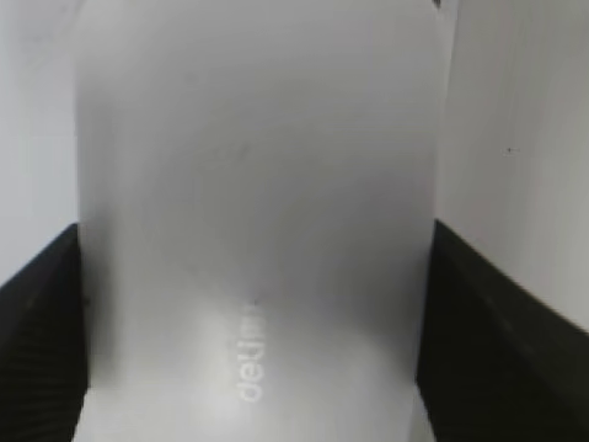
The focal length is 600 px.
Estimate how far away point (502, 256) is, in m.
0.175
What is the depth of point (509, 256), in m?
0.175
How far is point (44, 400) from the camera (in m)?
0.087
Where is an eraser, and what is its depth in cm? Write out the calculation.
Position in the image: (255, 196)
Edges: (80, 204), (433, 206)
Size in pixels = sqrt((433 - 80)^2 + (206 - 204)^2) = 353 px
Physical size ≈ 6.0 cm
Depth = focal length * physical size / size in pixels = 600 * 6.0 / 353 = 10.2 cm
